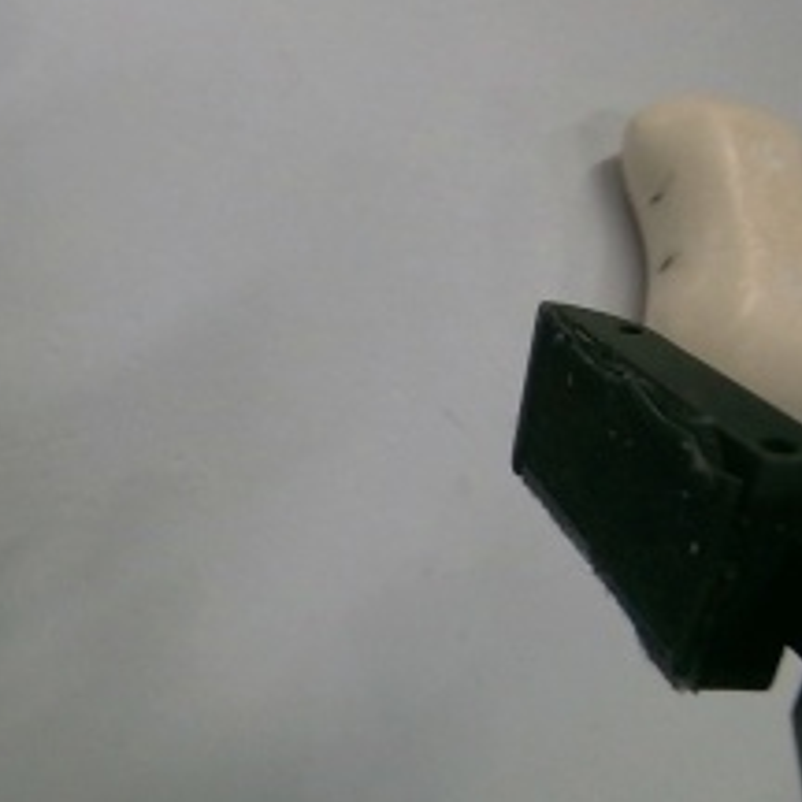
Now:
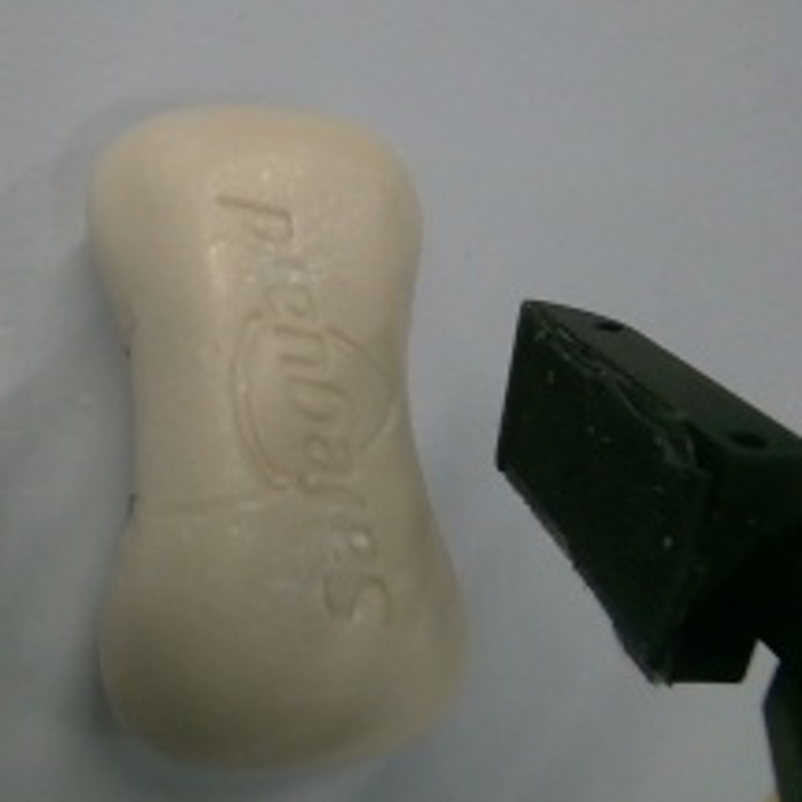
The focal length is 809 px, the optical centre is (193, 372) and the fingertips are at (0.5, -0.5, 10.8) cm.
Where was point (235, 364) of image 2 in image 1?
[744, 193]
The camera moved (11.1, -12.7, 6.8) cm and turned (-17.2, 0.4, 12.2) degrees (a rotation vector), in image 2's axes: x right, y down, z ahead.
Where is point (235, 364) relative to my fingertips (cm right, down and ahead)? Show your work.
Match in image 1: (744, 193)
Lens distortion: small
With the camera's turn undone = (744, 193) rotated by (17.2, -0.4, -12.2) degrees = (732, -222)
Parallax in y = -222 - 364 = -586 px
Pixels from centre = -222 - 372 = -594 px
Depth = (focal length * move down - pixels from centre * move ahead) / parallax = (809 * (-12.7) - (-594) * 6.8) / (-586) = (-10274.3 - (-4039.2)) / (-586) = -6235.1 / (-586) = 10.6 cm
Right of the camera = (x - centre x) * depth / focal length = (235 - 193) * 10.6 / 809 = 0.6 cm
Down from the camera = (y - centre y) * depth / focal length = (364 - 372) * 10.6 / 809 = -0.1 cm
Offset = (right, down, depth) - fingertips = (0.6, -0.1, 10.6) - (0.5, -0.5, 10.8) = (0.1, 0.4, -0.2) cm
Is that point where the fingertips would close? yes
